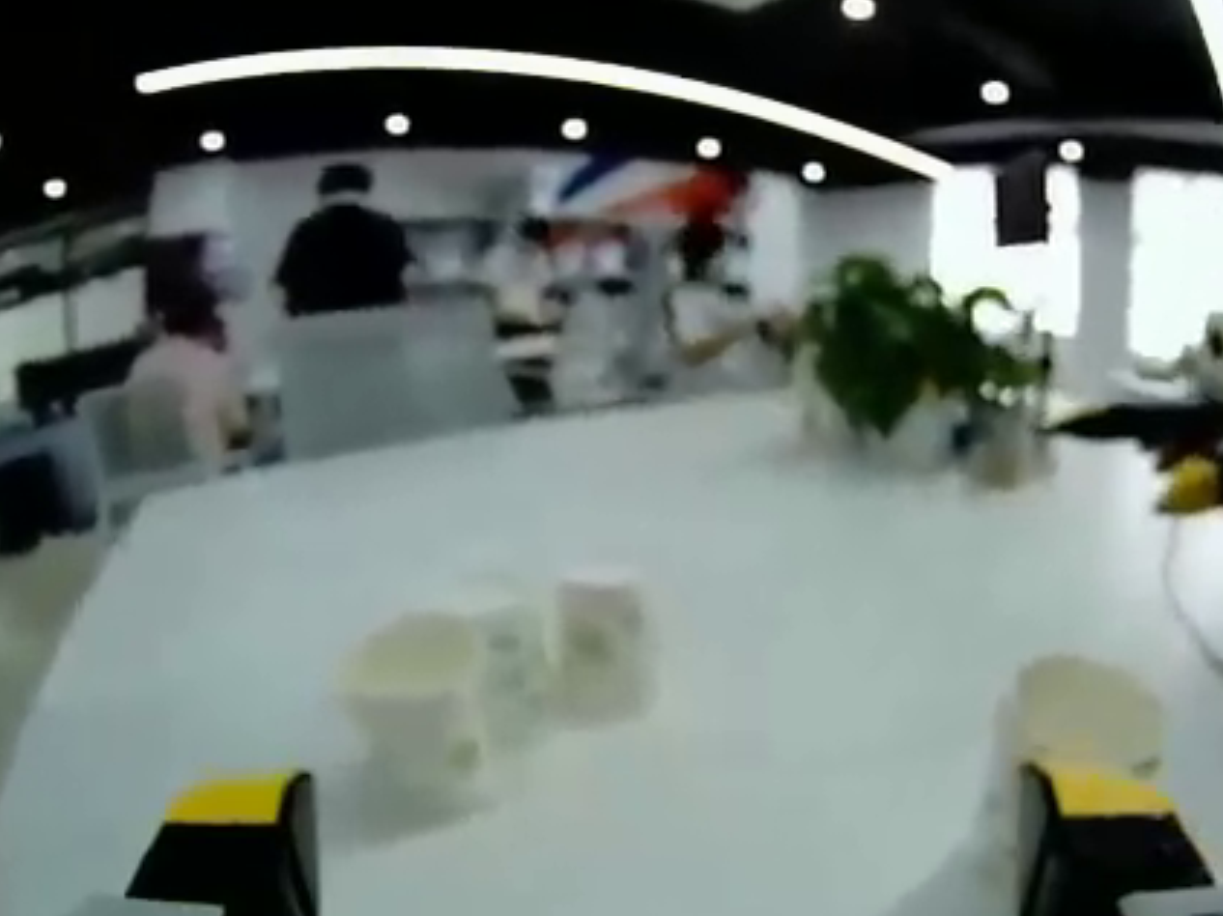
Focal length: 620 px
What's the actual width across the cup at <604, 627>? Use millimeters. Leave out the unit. 52
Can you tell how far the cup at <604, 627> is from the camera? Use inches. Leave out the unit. 13.0
